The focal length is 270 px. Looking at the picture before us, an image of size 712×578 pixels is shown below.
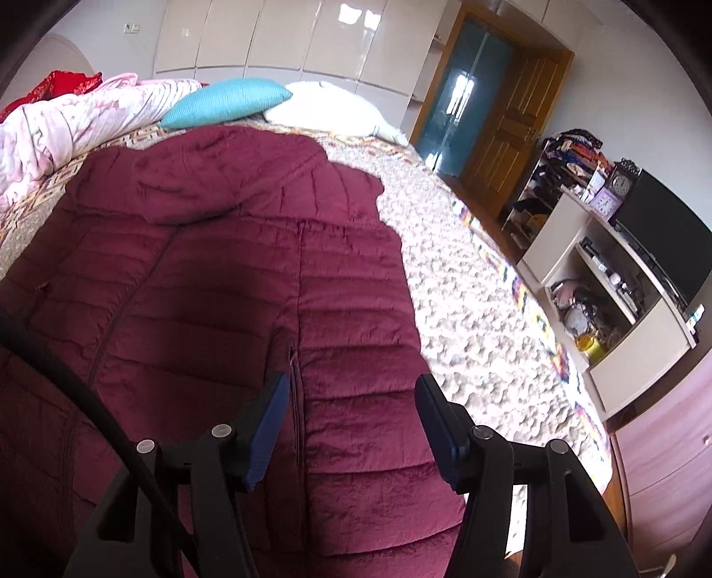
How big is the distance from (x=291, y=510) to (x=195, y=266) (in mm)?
212

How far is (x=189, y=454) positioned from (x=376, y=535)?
0.116 m

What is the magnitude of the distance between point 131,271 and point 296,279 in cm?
16.5

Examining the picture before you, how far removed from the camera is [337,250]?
0.919 feet

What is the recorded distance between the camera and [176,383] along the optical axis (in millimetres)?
144

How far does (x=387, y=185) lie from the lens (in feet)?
1.749

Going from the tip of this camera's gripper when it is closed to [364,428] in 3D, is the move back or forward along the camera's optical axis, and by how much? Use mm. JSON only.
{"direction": "forward", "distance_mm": 28}

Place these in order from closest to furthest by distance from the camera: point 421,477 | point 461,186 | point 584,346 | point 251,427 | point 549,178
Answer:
point 251,427 < point 421,477 < point 584,346 < point 549,178 < point 461,186

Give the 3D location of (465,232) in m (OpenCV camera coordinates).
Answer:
(0.207, -0.135, 0.455)

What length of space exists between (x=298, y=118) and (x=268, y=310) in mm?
835

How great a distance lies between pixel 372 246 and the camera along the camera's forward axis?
296mm

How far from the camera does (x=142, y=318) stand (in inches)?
6.49

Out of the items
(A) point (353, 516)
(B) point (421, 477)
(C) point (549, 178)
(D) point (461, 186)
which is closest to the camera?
(A) point (353, 516)

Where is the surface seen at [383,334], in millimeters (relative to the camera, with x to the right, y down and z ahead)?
(25, 22, 211)

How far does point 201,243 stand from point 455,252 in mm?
343

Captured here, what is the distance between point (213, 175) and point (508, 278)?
0.427 meters

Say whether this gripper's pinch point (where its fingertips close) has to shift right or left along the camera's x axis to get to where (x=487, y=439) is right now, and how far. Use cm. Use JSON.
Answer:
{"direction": "right", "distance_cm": 4.0}

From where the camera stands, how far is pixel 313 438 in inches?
5.89

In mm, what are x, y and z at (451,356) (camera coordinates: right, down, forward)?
(94, 47, 242)

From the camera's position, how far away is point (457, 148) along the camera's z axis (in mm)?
2810

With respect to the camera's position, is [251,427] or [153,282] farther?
[153,282]

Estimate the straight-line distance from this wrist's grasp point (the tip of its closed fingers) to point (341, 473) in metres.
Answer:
0.060

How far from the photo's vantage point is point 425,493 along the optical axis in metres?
0.135

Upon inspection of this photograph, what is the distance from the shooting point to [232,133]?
310 mm

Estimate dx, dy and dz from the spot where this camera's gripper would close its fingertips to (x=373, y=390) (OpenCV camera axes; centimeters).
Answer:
(1.3, 1.9, 4.7)

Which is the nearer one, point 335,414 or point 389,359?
point 335,414
